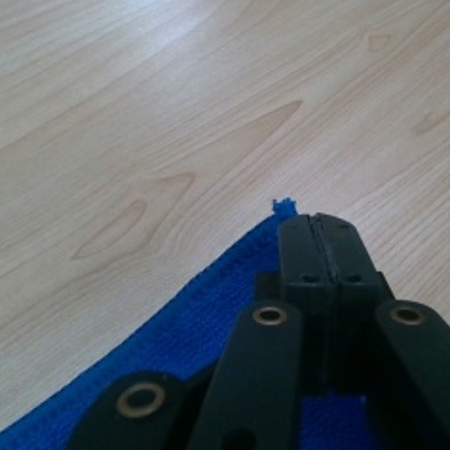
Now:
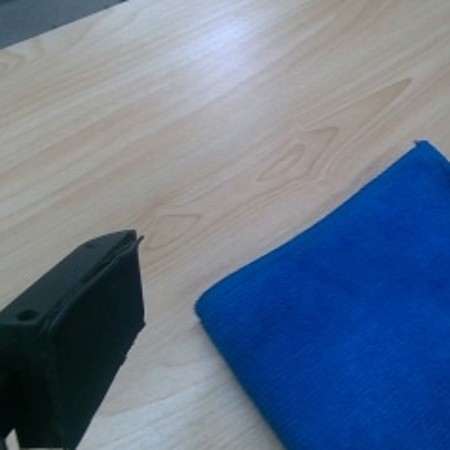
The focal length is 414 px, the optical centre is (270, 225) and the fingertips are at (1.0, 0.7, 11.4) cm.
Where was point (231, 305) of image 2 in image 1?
out of view
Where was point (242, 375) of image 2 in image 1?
out of view
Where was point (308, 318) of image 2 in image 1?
out of view
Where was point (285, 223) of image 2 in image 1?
[102, 325]
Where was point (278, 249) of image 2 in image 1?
[69, 384]
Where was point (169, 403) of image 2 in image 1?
out of view
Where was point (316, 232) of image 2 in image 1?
[119, 356]
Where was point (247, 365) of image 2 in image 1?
out of view
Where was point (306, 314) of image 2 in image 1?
out of view
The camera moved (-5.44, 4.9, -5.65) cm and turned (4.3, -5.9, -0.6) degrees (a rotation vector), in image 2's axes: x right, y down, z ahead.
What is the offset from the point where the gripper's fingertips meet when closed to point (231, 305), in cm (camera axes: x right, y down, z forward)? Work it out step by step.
Same point in image 1: out of view, so can't triangulate
Depth by eye ≈ 17.0 cm
Right of the camera = (x - centre x) * depth / focal length = (231 - 270) * 17.0 / 414 = -1.6 cm
Down from the camera = (y - centre y) * depth / focal length = (305 - 225) * 17.0 / 414 = 3.3 cm
Offset = (right, down, depth) - fingertips = (-1.6, 3.3, 17.0) - (1.0, 0.7, 11.4) = (-2.6, 2.6, 5.6) cm
If I closed now, would that point be between the fingertips? no
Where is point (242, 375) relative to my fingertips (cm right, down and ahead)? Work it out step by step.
Same point in image 1: out of view, so can't triangulate
Depth by eye ≈ 16.4 cm
Right of the camera = (x - centre x) * depth / focal length = (242 - 270) * 16.4 / 414 = -1.1 cm
Down from the camera = (y - centre y) * depth / focal length = (375 - 225) * 16.4 / 414 = 5.9 cm
Offset = (right, down, depth) - fingertips = (-1.1, 5.9, 16.4) - (1.0, 0.7, 11.4) = (-2.1, 5.2, 5.0) cm
If I closed now, would that point be between the fingertips? no
